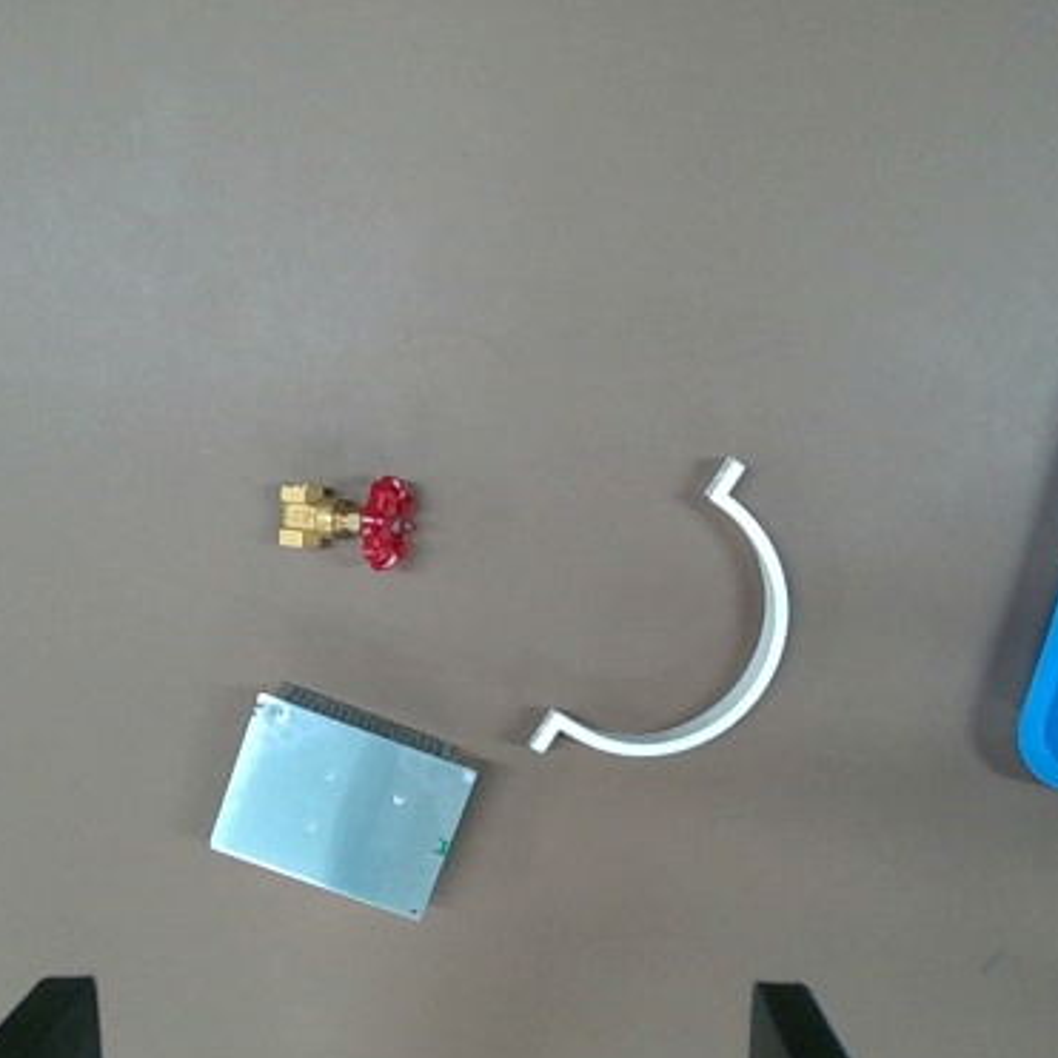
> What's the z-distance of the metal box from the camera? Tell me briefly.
About 628 millimetres from the camera.
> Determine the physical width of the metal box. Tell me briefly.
That'd be about 131 millimetres.
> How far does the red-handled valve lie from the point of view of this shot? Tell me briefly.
Somewhere near 611 millimetres.
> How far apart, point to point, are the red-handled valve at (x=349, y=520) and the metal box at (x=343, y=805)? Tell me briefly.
About 161 millimetres, straight-line.
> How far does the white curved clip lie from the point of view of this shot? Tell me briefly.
I'd estimate 624 millimetres.
